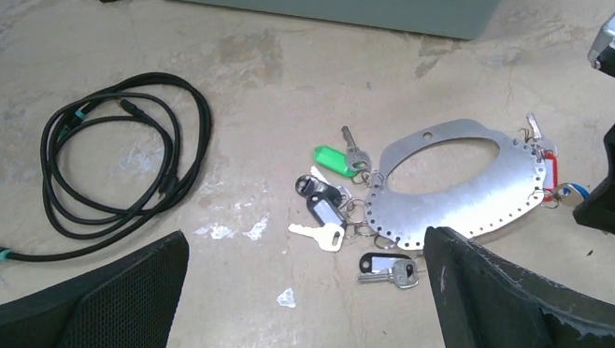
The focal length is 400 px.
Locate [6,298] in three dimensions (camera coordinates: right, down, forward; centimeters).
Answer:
(-28.4, 11.8, 39.8)

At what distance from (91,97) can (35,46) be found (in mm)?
139

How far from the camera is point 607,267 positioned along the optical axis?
33.6 centimetres

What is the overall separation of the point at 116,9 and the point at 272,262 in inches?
15.17

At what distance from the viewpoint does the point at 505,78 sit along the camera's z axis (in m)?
0.41

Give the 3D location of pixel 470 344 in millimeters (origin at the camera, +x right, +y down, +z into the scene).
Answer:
(42, 44, 100)

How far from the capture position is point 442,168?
38.8 centimetres

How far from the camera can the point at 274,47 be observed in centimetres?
46.7

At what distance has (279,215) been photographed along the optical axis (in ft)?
1.29

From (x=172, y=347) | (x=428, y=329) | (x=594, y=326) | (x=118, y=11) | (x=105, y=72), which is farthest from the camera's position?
(x=118, y=11)

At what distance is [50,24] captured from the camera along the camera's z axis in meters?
0.52

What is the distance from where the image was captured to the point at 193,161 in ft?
1.36

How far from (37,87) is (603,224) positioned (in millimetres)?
593

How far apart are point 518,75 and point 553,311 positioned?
41.0 cm

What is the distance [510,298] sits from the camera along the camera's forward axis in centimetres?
8.1

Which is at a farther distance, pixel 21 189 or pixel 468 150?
pixel 21 189

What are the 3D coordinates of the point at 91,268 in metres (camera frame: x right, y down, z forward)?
(-0.206, 0.090, 0.398)

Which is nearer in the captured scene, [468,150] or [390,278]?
[390,278]

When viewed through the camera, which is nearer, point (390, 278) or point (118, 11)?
point (390, 278)

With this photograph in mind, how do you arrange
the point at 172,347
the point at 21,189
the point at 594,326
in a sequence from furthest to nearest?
the point at 21,189
the point at 172,347
the point at 594,326

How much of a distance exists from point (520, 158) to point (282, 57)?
277 millimetres

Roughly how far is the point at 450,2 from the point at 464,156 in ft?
0.49

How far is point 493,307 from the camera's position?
0.286 feet
